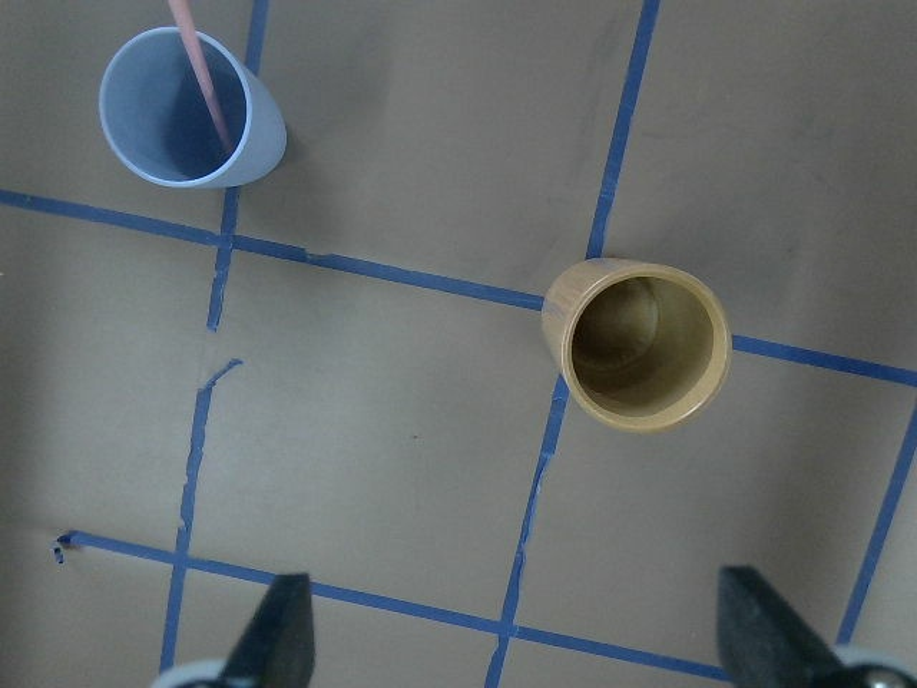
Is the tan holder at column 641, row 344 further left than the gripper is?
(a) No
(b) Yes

a

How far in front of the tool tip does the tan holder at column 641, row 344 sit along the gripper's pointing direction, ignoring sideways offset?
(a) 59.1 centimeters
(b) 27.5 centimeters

b

